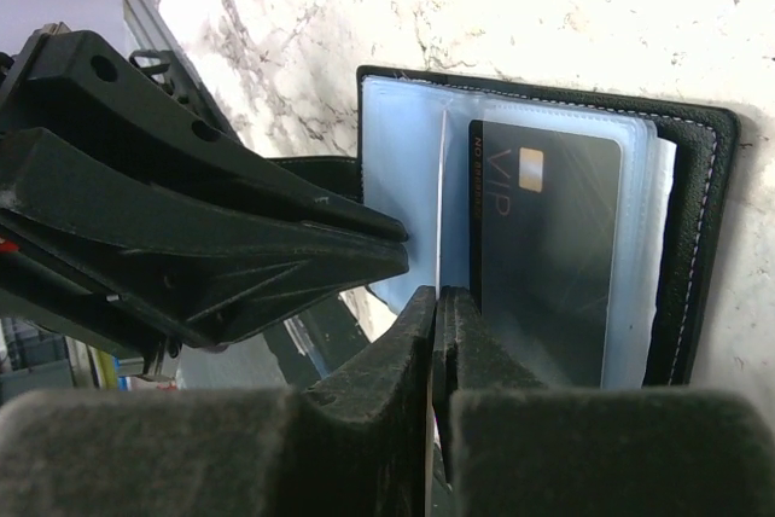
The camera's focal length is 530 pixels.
Query: Should a person facing the camera turn right to look at the card holder @ (698, 127)?
Result: No.
Query: Suppose two copies of the card holder @ (698, 127) slid sideways at the same speed in opposite directions. Which way, left or right, is the one that exits the photo last going?
Result: Left.
